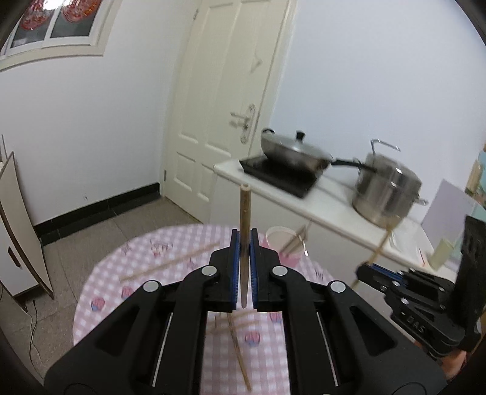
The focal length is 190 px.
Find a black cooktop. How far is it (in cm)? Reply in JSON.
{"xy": [279, 178], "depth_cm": 64.7}
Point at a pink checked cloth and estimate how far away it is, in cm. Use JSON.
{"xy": [100, 288], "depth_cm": 23.0}
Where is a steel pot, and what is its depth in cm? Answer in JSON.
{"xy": [386, 188], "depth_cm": 51.6}
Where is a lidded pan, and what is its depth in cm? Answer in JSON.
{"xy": [294, 151], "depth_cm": 63.5}
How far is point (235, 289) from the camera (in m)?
0.070
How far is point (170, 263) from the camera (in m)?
0.348
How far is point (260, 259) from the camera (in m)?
0.089
